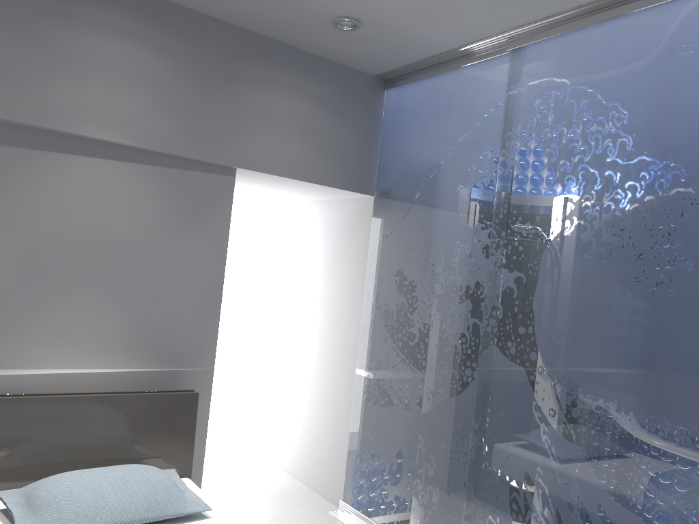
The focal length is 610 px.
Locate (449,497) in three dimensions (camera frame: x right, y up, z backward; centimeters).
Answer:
(51, -119, -306)

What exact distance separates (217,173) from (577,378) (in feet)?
6.72

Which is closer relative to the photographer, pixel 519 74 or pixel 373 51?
pixel 519 74

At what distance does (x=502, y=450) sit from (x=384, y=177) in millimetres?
1773

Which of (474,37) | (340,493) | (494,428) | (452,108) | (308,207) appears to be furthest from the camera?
(308,207)

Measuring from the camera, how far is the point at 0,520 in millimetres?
2282

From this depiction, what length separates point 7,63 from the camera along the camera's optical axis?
261cm

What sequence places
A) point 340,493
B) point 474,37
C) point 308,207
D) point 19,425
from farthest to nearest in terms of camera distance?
1. point 308,207
2. point 340,493
3. point 474,37
4. point 19,425

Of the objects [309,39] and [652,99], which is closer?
[652,99]

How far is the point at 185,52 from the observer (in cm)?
308

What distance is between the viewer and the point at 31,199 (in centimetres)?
275

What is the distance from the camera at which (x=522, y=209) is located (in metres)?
2.84

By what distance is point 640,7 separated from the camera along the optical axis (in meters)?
2.45

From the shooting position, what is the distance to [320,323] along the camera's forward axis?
424 centimetres

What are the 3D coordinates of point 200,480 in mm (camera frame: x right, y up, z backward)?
(-806, -1182, -3271)

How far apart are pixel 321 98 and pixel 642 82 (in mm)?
1795

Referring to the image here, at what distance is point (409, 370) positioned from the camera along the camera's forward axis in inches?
134

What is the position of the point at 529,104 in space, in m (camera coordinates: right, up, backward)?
(0.85, 0.74, -2.86)

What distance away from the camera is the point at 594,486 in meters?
2.41

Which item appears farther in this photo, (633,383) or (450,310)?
(450,310)

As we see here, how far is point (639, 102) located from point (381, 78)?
1.79 m

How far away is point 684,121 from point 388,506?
247 cm

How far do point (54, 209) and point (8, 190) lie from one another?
20cm
